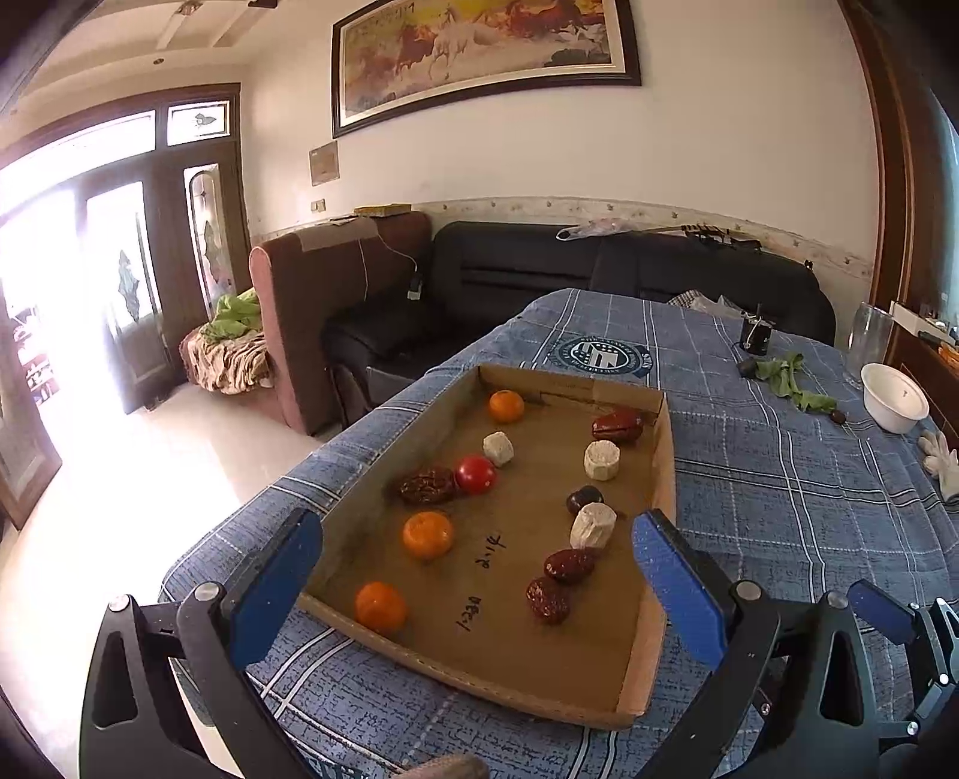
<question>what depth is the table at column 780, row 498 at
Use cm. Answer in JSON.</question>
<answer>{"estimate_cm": 24.2}</answer>
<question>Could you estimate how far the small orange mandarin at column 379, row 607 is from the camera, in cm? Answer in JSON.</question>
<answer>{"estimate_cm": 17.3}</answer>
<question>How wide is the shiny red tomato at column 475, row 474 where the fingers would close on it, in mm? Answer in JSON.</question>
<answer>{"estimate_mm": 30}</answer>
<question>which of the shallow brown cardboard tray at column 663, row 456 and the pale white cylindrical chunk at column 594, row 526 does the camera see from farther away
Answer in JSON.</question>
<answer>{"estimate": "shallow brown cardboard tray"}</answer>
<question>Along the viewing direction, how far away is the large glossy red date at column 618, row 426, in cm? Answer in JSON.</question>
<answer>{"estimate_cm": 31.5}</answer>
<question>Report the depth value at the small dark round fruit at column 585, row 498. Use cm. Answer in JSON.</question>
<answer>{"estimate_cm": 24.4}</answer>
